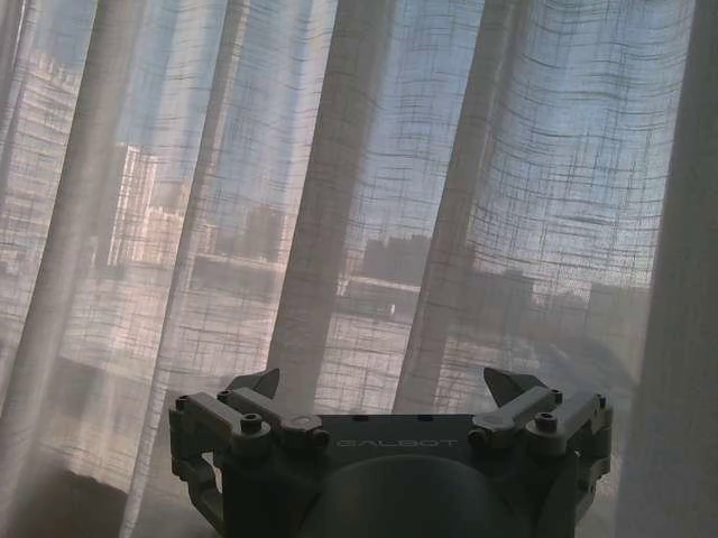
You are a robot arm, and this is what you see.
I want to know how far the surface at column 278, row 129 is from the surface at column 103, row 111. ~0.227 m
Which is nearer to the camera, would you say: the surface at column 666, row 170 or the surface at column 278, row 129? the surface at column 666, row 170
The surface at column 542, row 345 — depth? ~0.398 m
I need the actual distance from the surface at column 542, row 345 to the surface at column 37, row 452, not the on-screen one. ~0.639 m
